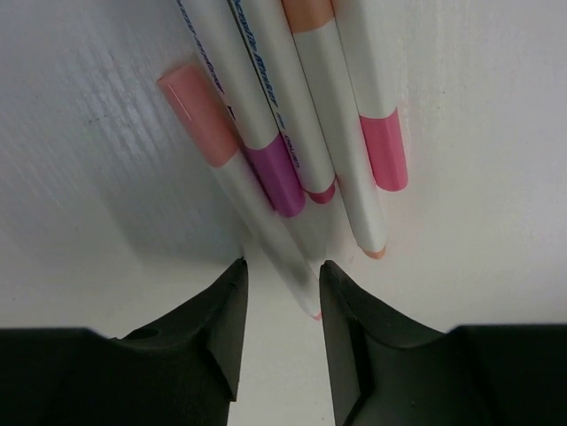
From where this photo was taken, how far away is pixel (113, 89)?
4.1in or so.
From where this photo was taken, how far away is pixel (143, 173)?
4.8in or so.
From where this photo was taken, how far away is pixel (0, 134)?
4.3in or so.
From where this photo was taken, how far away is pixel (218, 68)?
3.9in or so.
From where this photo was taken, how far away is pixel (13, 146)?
4.4in or so.
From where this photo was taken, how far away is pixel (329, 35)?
3.8in or so.
